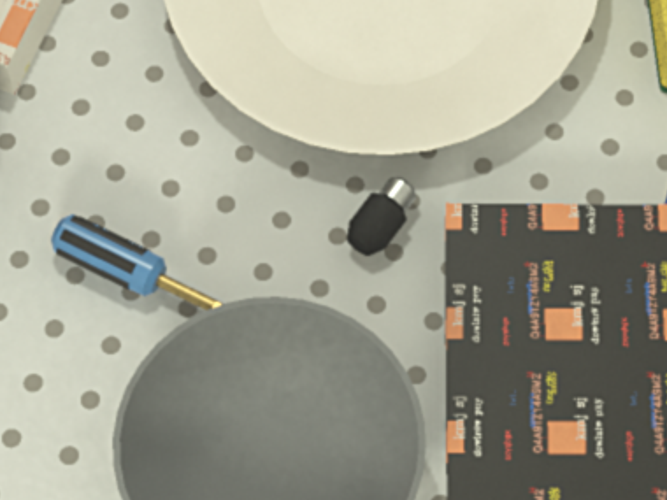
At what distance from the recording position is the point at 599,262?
105.3 cm

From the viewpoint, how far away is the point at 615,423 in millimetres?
1023

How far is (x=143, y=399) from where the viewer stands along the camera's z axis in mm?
1010

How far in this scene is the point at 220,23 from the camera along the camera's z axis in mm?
1105

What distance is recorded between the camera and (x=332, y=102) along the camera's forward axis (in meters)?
1.092

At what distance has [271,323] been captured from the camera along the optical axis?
3.363 ft

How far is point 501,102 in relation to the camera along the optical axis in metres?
1.080
